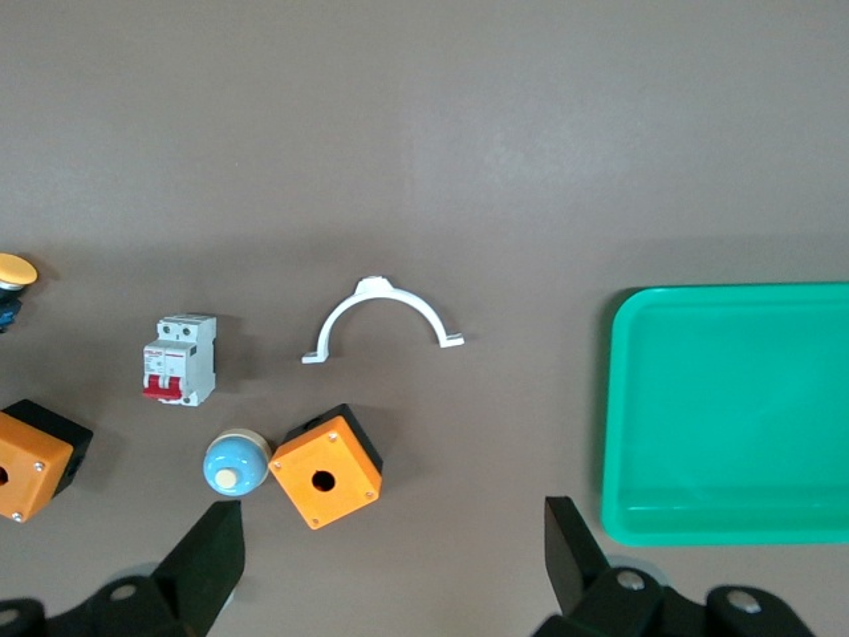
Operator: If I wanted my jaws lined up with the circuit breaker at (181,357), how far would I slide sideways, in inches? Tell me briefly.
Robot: About 7.7 in to the left.
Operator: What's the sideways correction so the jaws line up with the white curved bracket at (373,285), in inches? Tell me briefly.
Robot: Estimate: 1.4 in to the left.
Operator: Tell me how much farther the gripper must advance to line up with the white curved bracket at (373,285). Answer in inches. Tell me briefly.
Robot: 12.2 in.
